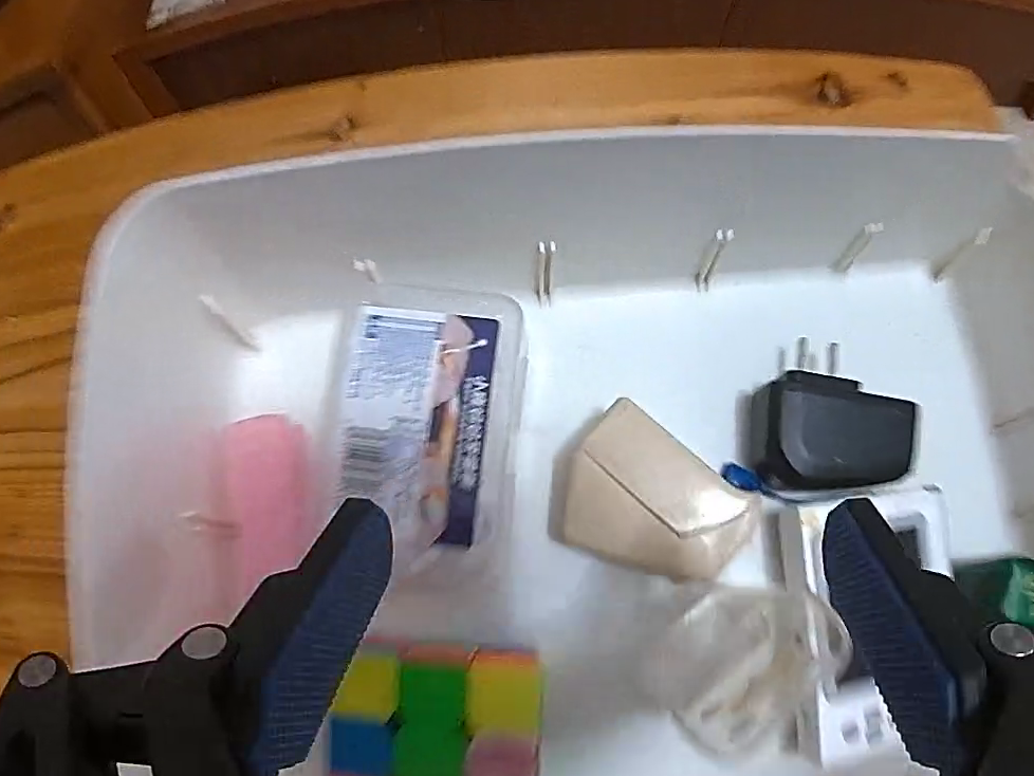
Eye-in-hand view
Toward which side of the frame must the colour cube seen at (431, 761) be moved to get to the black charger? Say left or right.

right

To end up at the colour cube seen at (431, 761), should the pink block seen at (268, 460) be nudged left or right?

right

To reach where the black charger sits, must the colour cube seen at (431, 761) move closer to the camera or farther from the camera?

farther

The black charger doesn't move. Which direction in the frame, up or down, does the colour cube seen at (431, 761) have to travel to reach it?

up

